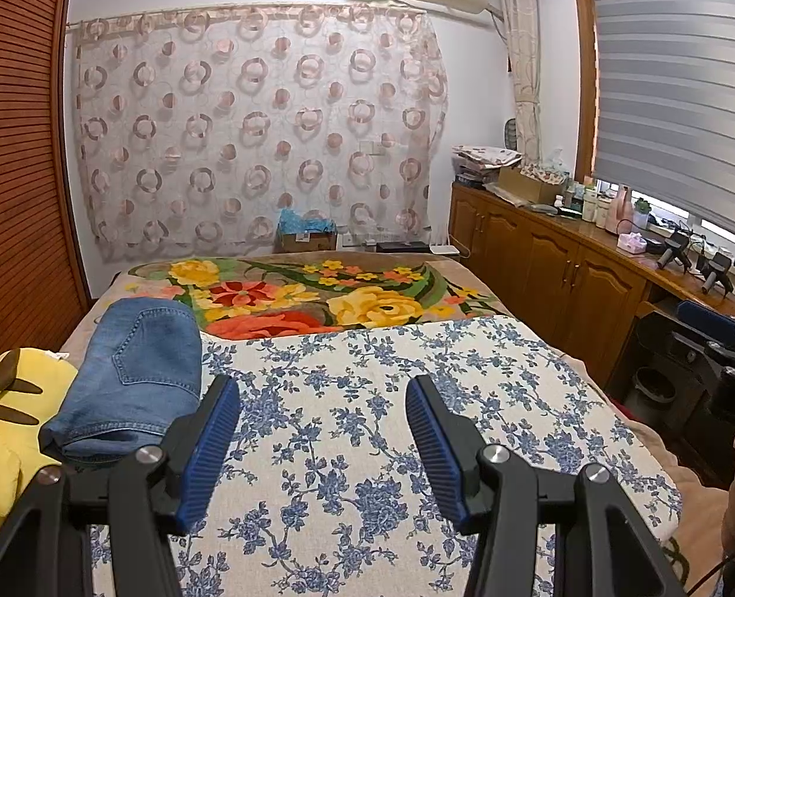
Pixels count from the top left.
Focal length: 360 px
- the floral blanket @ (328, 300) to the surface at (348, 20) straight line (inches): 66.8
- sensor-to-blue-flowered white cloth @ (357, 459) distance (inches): 13.5
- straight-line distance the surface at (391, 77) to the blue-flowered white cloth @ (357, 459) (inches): 85.1
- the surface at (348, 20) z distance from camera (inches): 65.9
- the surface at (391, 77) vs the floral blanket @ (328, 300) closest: floral blanket @ (328, 300)
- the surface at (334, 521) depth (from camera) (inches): 10.9
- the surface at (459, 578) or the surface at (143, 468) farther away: surface at (459, 578)
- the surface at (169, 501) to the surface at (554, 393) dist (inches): 19.6
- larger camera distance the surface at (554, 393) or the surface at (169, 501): surface at (554, 393)
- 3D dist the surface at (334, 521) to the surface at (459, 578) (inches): 4.9
